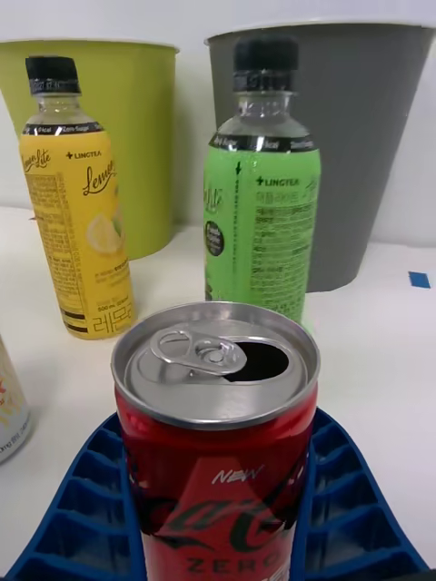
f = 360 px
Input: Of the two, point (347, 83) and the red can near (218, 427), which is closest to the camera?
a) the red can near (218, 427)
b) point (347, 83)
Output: a) the red can near (218, 427)
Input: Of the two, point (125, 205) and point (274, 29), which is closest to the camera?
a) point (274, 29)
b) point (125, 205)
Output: a) point (274, 29)
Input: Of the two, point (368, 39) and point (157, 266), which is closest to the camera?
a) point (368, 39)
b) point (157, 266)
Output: a) point (368, 39)
